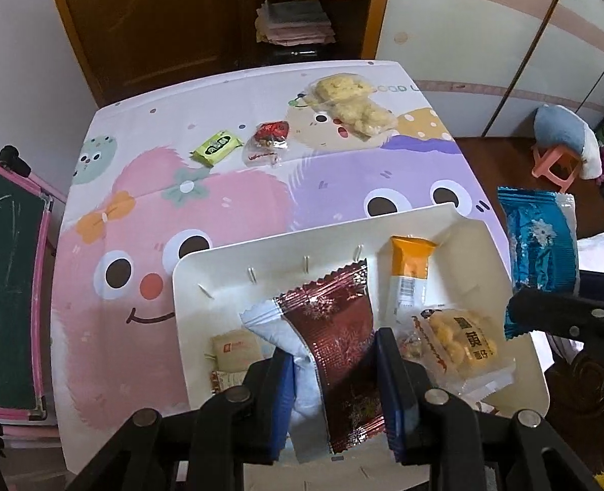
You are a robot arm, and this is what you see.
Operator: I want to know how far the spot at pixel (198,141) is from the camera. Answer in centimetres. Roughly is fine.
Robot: Close to 45 cm.
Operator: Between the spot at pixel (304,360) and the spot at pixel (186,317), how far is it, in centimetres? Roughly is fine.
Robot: Best guess: 20 cm.
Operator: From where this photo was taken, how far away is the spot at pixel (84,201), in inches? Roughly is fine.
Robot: 16 in or so.
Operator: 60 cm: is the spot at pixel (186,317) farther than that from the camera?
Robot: Nope.
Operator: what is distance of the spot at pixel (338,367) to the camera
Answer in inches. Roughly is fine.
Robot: I'd estimate 4 in.
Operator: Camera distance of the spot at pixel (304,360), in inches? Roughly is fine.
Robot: Roughly 4 in.
